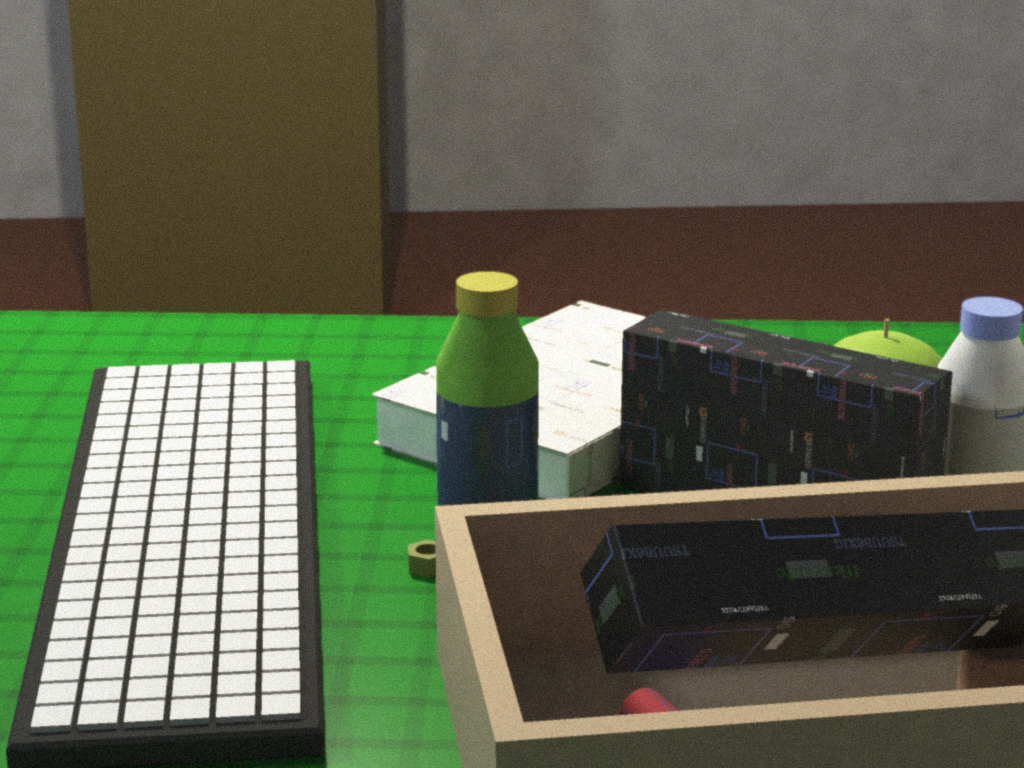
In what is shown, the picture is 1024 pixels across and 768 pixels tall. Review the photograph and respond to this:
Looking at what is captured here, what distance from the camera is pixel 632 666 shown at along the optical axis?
811 mm

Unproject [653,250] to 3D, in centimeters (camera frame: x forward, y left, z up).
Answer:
(353.6, -24.3, 22.9)

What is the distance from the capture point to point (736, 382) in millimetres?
1057

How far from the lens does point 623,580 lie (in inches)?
31.35

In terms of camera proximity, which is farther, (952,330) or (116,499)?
(952,330)

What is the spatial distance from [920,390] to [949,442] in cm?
6.4

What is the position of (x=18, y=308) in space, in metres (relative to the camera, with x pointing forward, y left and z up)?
(3.257, 0.779, 0.119)

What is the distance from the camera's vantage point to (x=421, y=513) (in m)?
1.087

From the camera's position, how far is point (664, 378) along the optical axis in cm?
108.1

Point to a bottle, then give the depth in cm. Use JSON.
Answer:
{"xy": [986, 390], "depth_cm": 103.9}

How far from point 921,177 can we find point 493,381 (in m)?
2.910

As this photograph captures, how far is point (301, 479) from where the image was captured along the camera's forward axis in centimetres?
109.3

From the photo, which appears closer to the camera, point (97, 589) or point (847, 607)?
point (847, 607)

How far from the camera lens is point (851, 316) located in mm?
3225

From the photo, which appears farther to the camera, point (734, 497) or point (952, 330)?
point (952, 330)

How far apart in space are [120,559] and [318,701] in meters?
0.167

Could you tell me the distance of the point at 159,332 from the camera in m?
1.344

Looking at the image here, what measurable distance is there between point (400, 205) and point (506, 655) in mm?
2848
